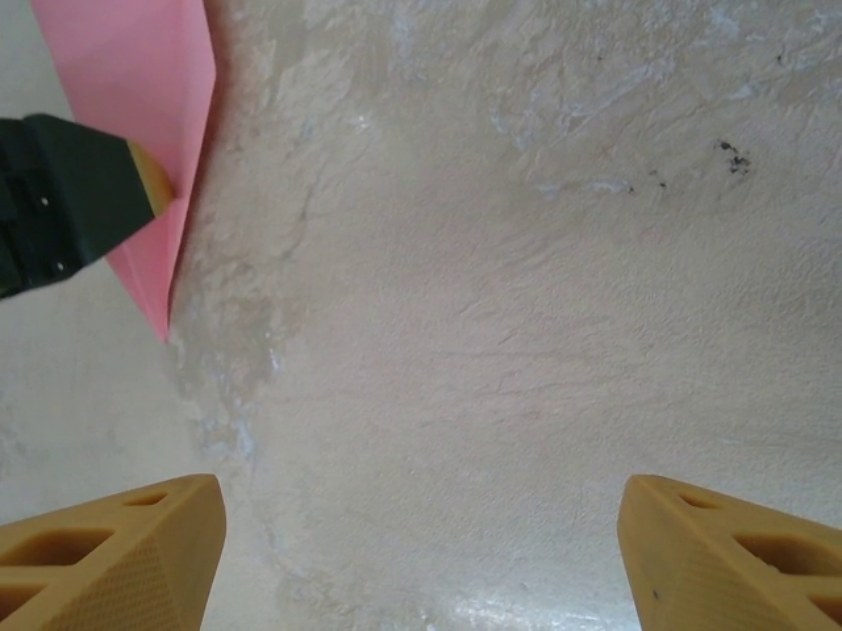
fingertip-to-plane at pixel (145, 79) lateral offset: Left: 15.2 centimeters
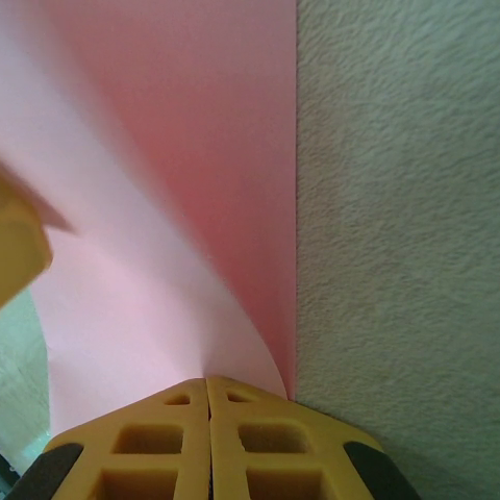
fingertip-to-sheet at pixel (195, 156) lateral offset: Left: 0.4 centimeters
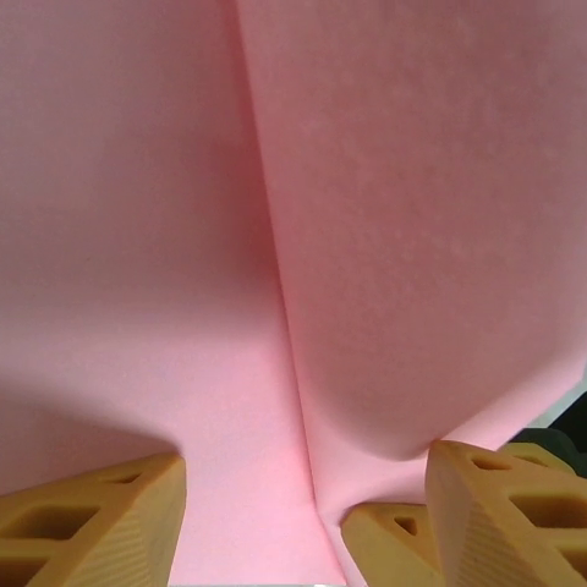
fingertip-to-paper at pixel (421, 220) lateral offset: Right: 1.9 centimeters
